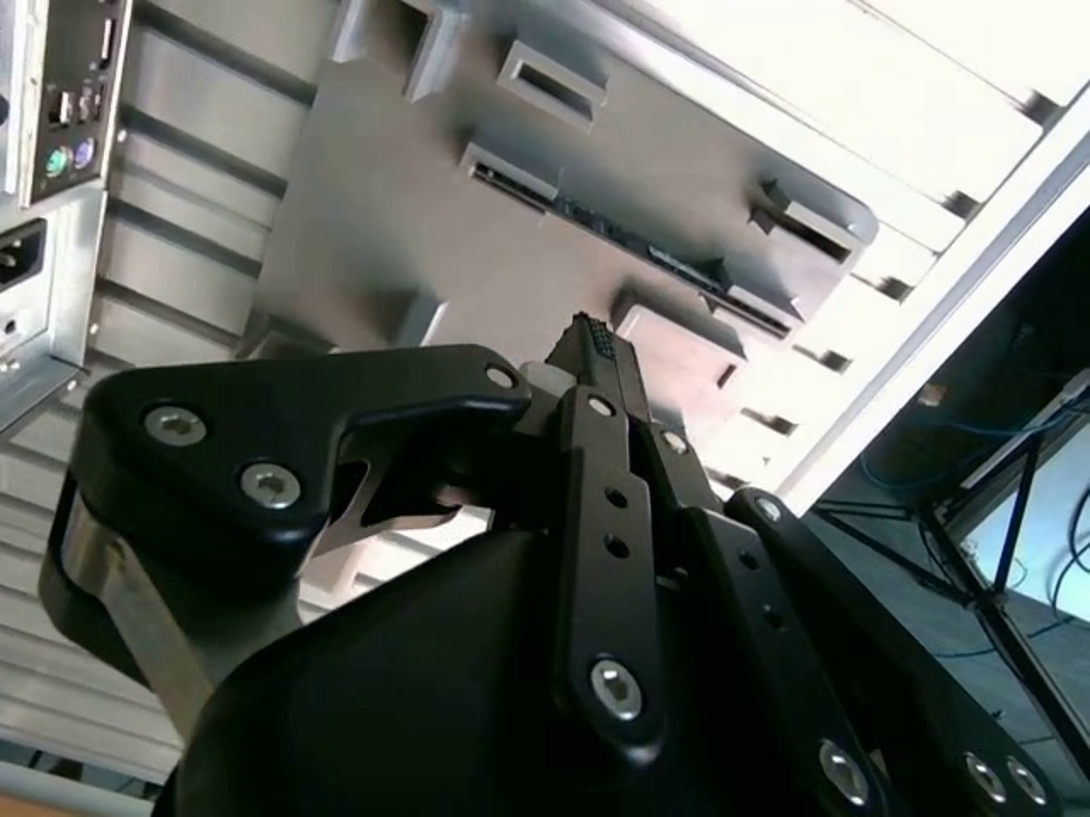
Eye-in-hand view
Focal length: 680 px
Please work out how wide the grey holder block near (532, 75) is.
15 mm

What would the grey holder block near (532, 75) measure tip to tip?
33 mm

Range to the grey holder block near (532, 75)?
226 mm

